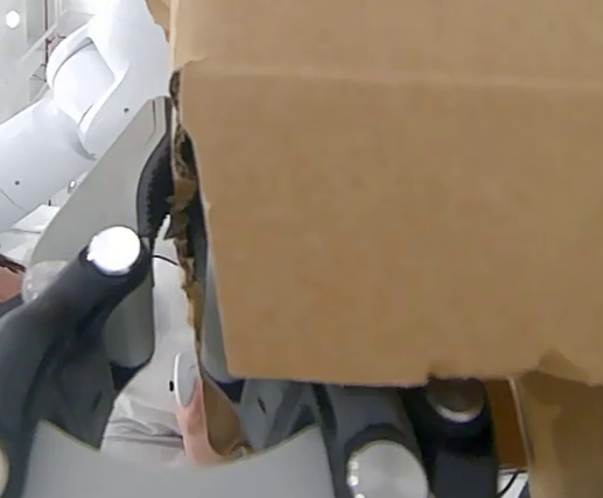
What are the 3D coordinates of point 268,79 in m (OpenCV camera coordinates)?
(-0.003, -0.020, 0.064)

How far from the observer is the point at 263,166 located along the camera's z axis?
0.06 m

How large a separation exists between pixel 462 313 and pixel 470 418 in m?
0.02

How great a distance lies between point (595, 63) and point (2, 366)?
0.08 meters

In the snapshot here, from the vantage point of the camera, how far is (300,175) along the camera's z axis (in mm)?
64

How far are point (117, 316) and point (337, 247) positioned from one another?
3.6 cm

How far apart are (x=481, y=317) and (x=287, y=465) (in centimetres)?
2.6

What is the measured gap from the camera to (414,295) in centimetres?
6.6

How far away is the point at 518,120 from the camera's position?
0.225 feet

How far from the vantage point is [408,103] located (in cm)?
6.6

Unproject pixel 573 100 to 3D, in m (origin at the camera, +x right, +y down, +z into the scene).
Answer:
(0.033, -0.018, 0.070)

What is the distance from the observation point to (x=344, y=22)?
2.71 inches

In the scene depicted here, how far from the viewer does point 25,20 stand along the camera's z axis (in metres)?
5.78

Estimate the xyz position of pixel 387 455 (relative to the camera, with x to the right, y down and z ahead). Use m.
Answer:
(0.009, 0.021, 0.065)

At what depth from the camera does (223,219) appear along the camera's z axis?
0.06 m

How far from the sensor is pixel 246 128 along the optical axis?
0.06m

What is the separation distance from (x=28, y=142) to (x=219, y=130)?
0.50m
